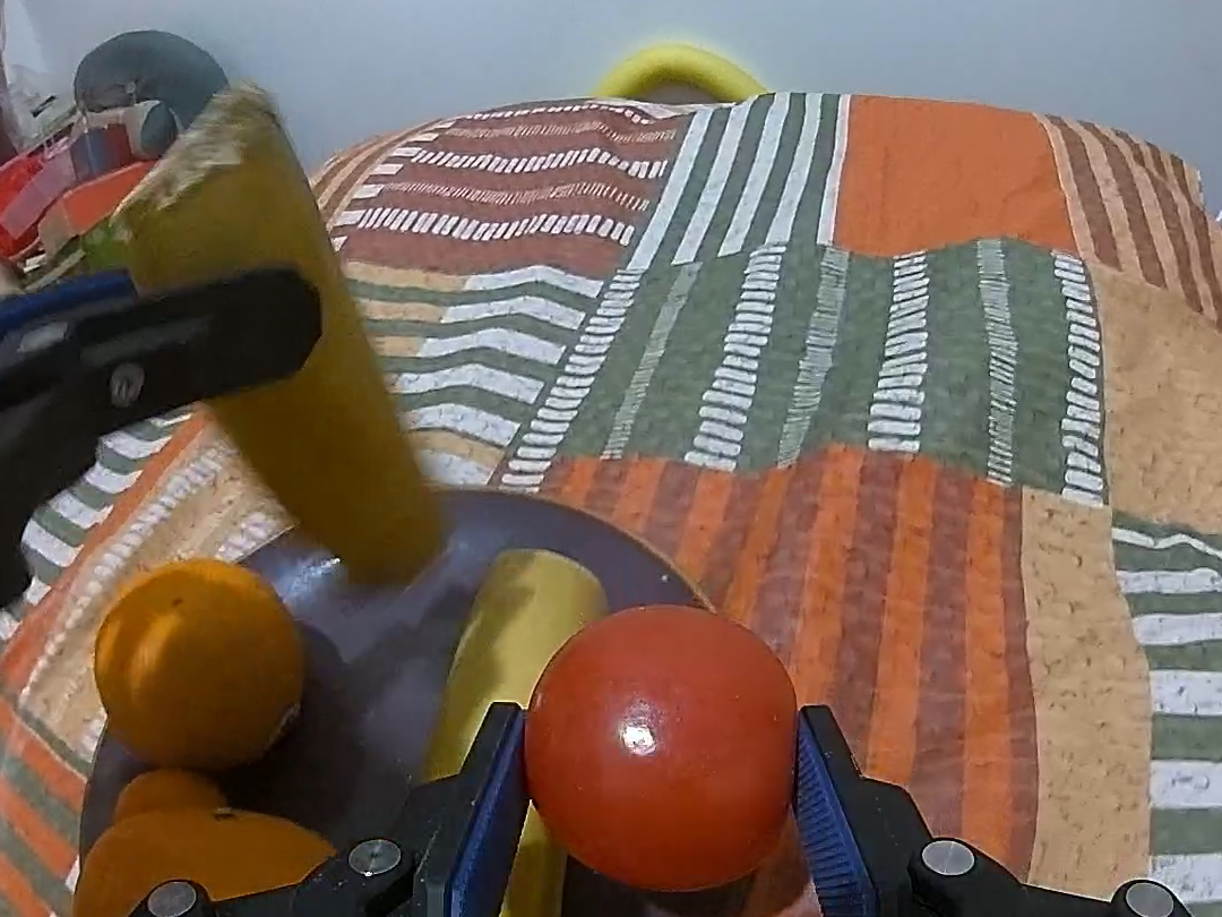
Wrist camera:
<question>Turn this picture through a full turn: is the striped bed cover at pixel (935, 385) then on the left or right of it?</question>
<answer>Right.</answer>
<question>Moving a pointer leftward across the image, is the small orange fruit at pixel (199, 651) reached after the red tomato at pixel (659, 737)?</question>
<answer>Yes.</answer>
<question>To shift a digital zoom from framing the red tomato at pixel (659, 737) to framing the small orange fruit at pixel (199, 651), which horizontal direction must the view pan in the image, left or right?</question>
<answer>Left.</answer>
<question>Would turning the camera right reduce the error in centring the striped bed cover at pixel (935, 385)?</question>
<answer>Yes.</answer>
